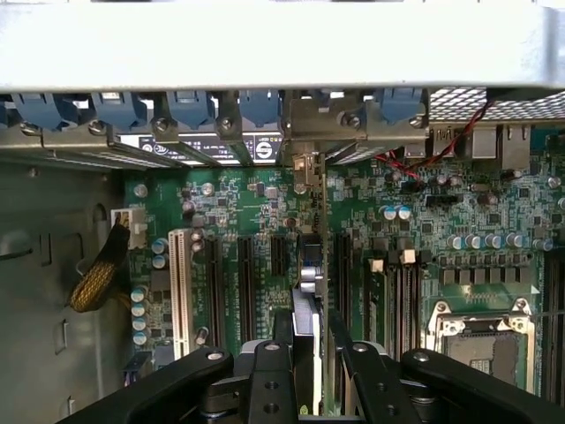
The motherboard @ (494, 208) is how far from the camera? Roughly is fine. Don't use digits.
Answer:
two hundred twenty-eight millimetres
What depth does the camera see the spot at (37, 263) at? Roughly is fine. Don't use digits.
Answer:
one hundred forty-six millimetres
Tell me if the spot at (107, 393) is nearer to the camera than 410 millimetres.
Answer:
yes
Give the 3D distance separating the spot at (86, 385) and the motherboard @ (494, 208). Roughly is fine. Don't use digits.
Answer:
two hundred sixty-six millimetres
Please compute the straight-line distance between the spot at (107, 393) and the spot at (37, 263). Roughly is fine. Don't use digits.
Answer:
ninety-nine millimetres
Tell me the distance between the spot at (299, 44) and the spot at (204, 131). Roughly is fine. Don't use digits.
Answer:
fifty millimetres
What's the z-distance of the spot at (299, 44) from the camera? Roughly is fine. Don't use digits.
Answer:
sixty-eight millimetres
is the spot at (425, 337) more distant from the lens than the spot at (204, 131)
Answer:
yes
